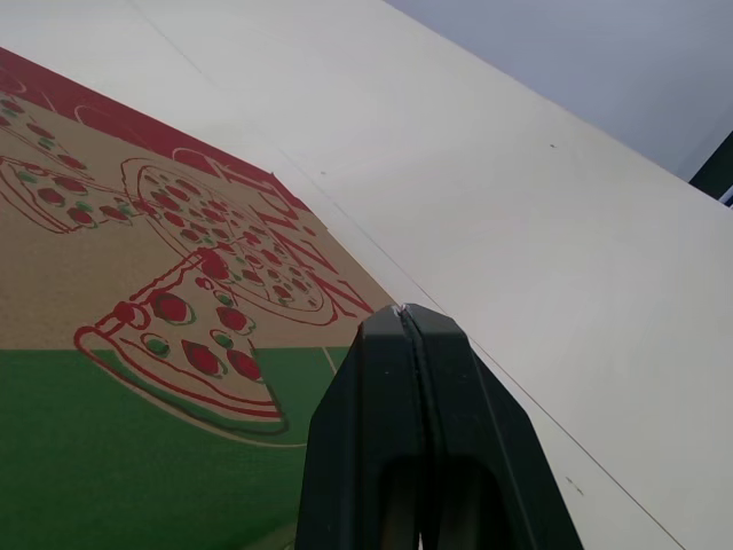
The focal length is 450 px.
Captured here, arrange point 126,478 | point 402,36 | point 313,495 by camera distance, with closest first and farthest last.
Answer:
1. point 313,495
2. point 126,478
3. point 402,36

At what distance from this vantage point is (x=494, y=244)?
39.1 cm

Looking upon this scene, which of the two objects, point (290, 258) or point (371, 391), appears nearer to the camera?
point (371, 391)

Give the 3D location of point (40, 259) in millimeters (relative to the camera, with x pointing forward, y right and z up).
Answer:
(106, -79, 4)

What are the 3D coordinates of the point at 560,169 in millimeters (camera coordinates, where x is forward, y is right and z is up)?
(496, 213, 119)

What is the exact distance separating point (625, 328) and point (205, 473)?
1.163 ft

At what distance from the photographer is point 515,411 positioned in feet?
0.22

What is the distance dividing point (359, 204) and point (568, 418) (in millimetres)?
233

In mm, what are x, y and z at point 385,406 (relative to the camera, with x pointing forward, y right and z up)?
(63, 2, -18)

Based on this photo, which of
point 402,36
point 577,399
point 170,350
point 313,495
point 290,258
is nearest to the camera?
point 313,495

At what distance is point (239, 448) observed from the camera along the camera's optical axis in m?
0.10

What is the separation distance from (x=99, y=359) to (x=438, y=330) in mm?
72

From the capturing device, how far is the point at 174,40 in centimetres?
53.8

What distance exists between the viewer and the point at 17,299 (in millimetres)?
94

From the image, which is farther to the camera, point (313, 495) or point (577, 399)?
point (577, 399)

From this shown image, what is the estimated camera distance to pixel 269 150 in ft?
1.39

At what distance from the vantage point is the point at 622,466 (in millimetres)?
274

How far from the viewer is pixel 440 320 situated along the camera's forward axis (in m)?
0.08

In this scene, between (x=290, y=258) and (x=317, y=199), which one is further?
(x=317, y=199)

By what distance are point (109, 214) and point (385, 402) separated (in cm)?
11.7

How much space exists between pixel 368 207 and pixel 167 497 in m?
0.33

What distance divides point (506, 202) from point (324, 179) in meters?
0.18

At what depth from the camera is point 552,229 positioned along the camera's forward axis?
0.42m
